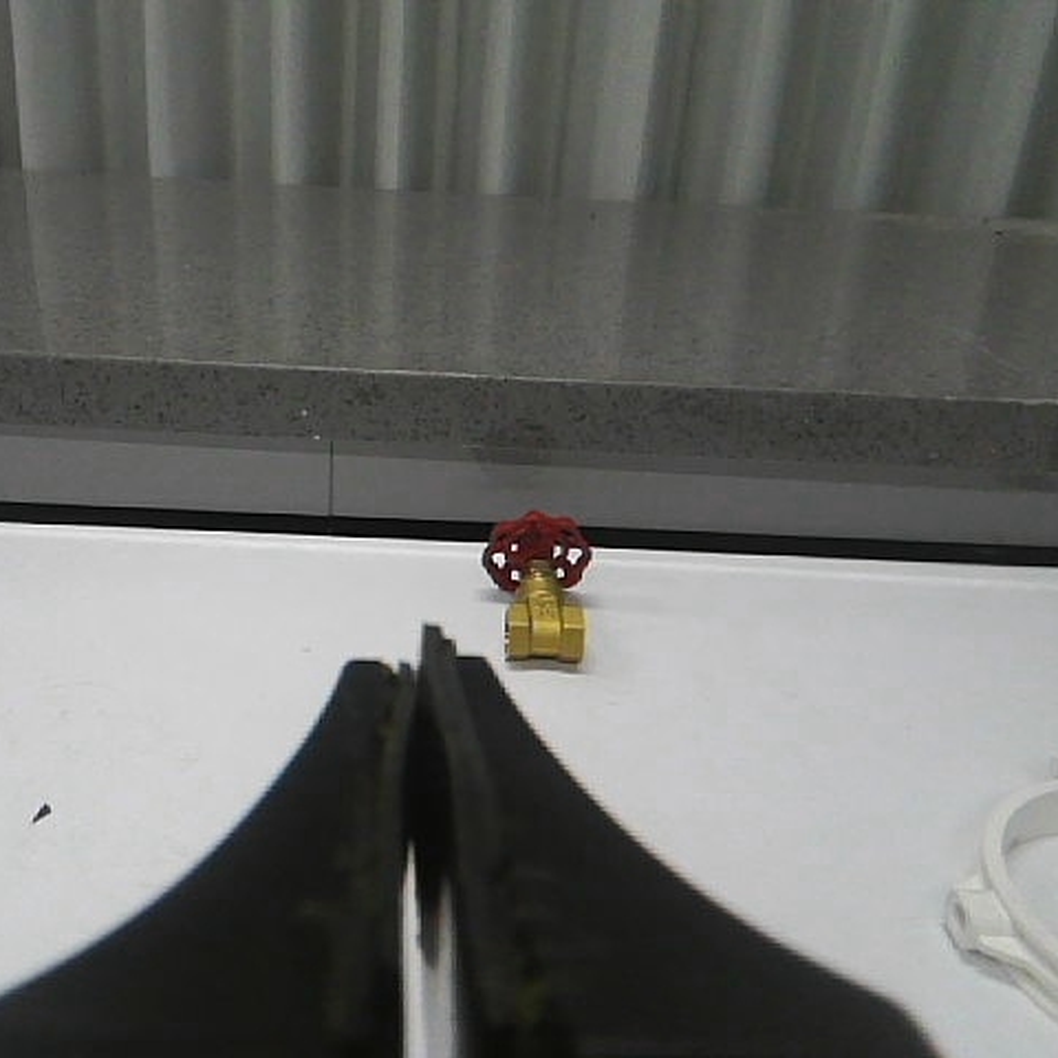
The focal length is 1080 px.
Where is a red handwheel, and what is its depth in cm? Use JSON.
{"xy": [534, 538], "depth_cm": 52.6}
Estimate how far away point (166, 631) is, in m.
0.504
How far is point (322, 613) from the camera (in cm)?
52.4
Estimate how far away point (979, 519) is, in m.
0.604
